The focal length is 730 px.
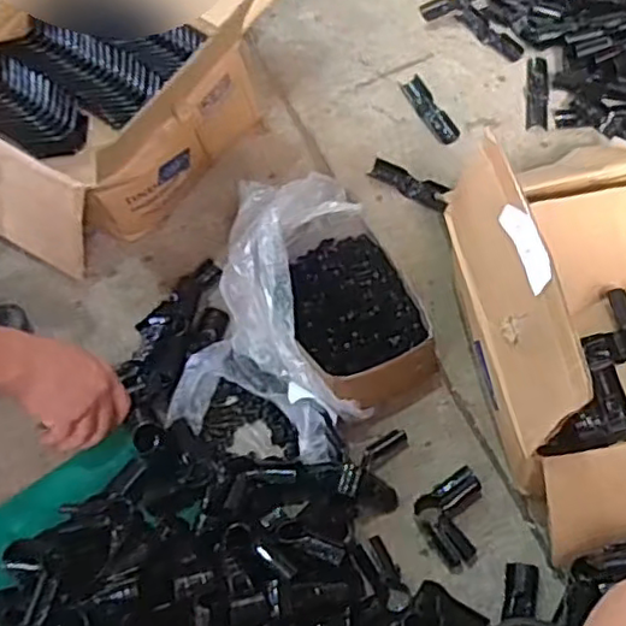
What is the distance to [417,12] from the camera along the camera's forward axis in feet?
3.80

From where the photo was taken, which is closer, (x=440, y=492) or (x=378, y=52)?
(x=440, y=492)

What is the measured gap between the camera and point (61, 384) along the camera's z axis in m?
0.81

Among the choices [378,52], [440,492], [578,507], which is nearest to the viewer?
[578,507]

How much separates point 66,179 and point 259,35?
430mm

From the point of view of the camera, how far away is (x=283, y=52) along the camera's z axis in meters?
1.16

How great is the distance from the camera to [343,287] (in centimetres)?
89.7

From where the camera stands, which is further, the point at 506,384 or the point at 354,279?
the point at 354,279

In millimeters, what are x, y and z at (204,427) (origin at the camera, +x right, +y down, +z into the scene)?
(-119, 135, 868)

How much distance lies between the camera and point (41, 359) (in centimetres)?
79.1

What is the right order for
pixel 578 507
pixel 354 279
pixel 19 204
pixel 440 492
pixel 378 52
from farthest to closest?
1. pixel 378 52
2. pixel 19 204
3. pixel 354 279
4. pixel 440 492
5. pixel 578 507

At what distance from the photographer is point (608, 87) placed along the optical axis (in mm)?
997

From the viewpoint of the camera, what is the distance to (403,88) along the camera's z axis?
1091 millimetres

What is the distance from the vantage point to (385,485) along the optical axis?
801mm

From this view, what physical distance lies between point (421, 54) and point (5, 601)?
90.3cm

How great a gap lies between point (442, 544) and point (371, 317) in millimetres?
280

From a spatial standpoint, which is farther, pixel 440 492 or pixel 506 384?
pixel 440 492

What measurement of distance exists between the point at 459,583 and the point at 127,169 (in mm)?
612

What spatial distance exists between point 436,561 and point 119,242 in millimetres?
597

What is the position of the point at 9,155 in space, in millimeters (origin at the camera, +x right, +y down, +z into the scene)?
(-357, -187, 967)

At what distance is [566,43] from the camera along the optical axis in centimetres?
100.8

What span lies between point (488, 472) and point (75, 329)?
55.3 centimetres

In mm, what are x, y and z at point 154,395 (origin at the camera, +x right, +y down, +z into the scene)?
(-180, 101, 908)
